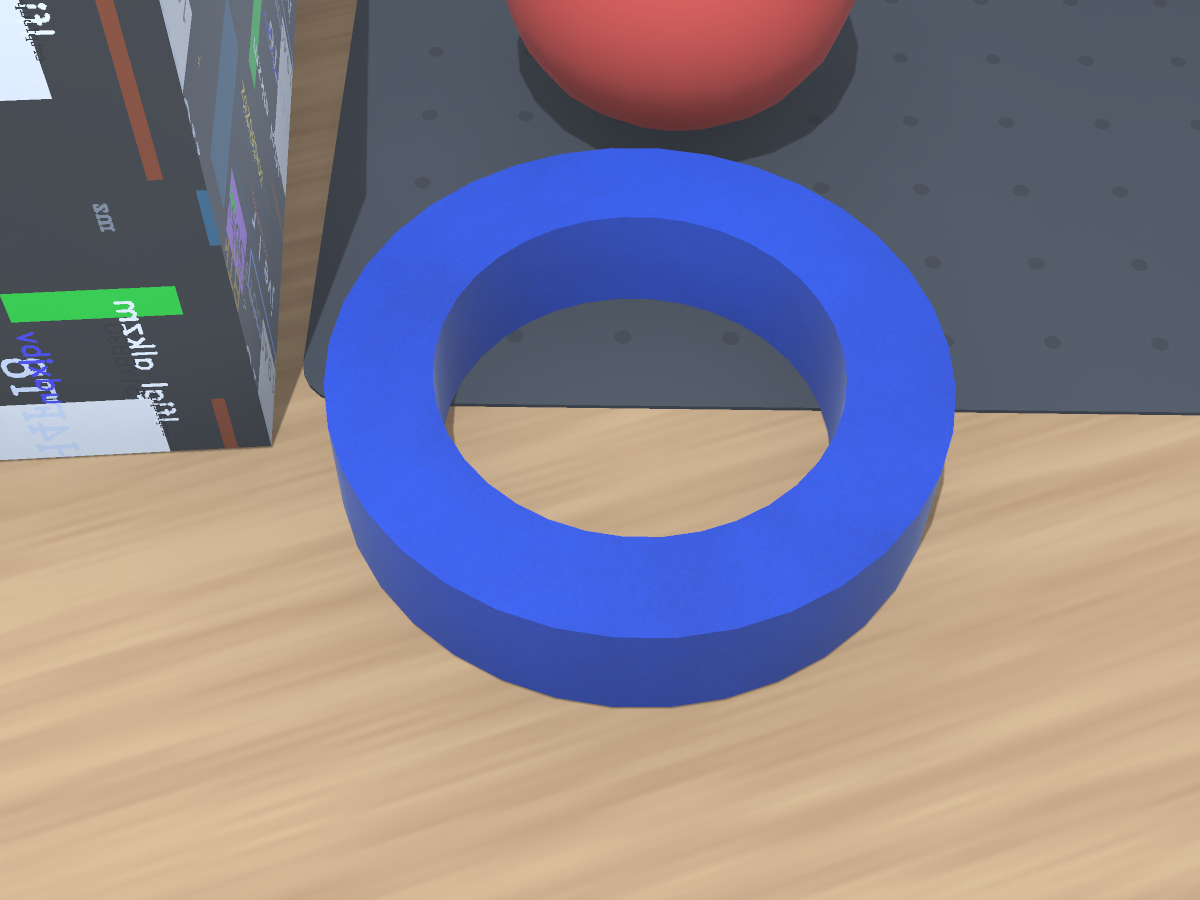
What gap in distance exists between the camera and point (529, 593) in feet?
0.88

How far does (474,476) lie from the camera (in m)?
0.28

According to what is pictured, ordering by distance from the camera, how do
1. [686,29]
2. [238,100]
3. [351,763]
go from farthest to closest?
1. [686,29]
2. [238,100]
3. [351,763]

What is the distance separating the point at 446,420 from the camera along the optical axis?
0.32 metres

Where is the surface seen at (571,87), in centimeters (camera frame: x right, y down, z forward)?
(-0.6, -7.8, 34.8)

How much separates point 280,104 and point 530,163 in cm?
6.5

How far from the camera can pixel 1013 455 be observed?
0.32m

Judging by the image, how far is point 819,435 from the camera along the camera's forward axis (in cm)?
32.0

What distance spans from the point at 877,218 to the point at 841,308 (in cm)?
5.6

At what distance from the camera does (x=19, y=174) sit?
255mm

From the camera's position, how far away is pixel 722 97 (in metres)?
0.34

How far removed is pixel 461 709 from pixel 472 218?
98 millimetres

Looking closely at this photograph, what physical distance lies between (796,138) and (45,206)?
17.6cm

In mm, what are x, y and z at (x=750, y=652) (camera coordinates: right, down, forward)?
(25, 34, 274)

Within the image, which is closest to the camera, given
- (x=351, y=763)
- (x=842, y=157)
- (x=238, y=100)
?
(x=351, y=763)

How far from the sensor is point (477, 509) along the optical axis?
27.9cm

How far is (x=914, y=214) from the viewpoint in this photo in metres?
0.36

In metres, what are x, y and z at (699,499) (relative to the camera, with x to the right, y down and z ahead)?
(0.019, 0.009, 0.311)

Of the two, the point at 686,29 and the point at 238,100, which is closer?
the point at 238,100

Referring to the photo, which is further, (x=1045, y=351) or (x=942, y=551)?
(x=1045, y=351)

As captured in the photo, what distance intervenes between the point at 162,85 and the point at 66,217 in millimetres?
34

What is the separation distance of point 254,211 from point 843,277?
0.11 meters
